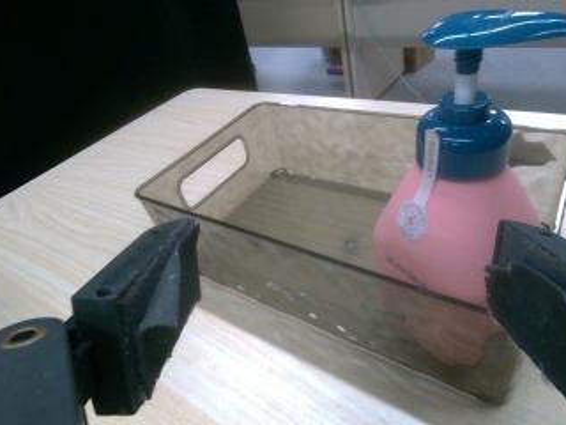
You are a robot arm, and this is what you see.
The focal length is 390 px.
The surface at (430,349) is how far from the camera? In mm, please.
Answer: About 188 millimeters
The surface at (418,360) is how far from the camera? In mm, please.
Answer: About 203 millimeters
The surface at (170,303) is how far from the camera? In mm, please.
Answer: About 81 millimeters
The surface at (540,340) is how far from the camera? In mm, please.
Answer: About 76 millimeters
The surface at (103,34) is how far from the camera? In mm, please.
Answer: About 1151 millimeters
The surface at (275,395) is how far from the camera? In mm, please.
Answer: About 223 millimeters
